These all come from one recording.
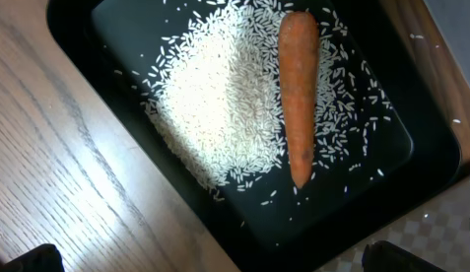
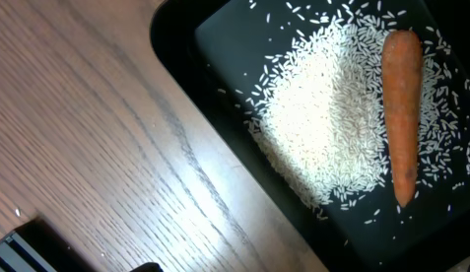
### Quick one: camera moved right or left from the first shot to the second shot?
left

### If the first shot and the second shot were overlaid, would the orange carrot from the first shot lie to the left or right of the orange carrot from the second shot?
left

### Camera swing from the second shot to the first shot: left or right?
right

